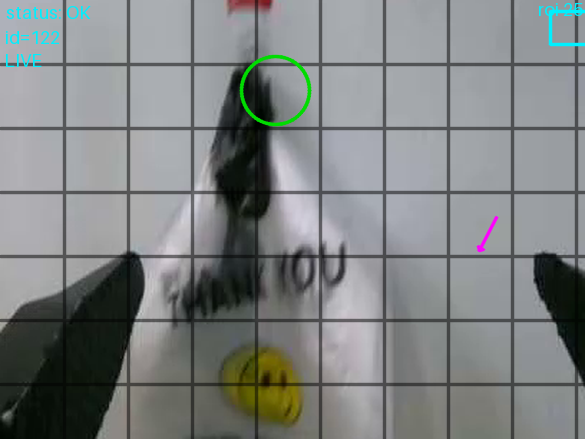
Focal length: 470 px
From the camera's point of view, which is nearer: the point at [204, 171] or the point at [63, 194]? The point at [204, 171] is nearer.
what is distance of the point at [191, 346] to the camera 0.511 m.
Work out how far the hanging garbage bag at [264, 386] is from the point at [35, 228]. Close to 0.438 m.
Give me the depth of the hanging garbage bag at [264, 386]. Its depth is about 0.490 m.
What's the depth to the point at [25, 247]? The depth is 0.714 m.
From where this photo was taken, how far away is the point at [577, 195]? The depth is 0.379 m.
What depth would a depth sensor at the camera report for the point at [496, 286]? Around 0.408 m.
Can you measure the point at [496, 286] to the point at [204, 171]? About 0.312 m apart.
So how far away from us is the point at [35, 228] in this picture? I'd say 0.701 m.
